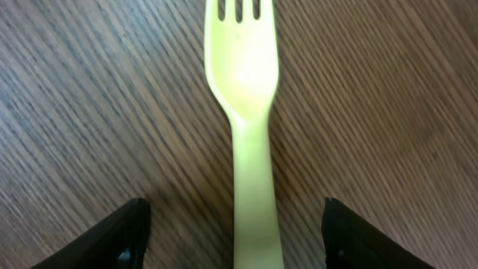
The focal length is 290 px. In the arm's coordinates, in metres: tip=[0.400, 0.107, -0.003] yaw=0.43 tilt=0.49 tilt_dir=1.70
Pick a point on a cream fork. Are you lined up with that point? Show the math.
Cream fork: pixel (241, 48)
Going straight down, the gripper lands at: (231, 205)
Gap right in the image ~ 0.003 m
Gap up in the image ~ 0.056 m
Image right, in the arm's axes = (cos(yaw), sin(yaw)) = (cos(0.43), sin(0.43)) = (0.909, 0.417)
Image up, in the arm's axes = (-sin(yaw), cos(yaw)) = (-0.417, 0.909)
Move = gap right * image right + gap up * image up = 0.003 * (0.909, 0.417) + 0.056 * (-0.417, 0.909) = (-0.021, 0.052) m
New position = tip + move = (0.400, 0.107) + (-0.021, 0.052) = (0.379, 0.159) m
Distance to move = sqrt((-0.021)**2 + 0.052**2) = 0.056 m
Lined up (within 0.02 m)? 0.056 >= 0.02, so no
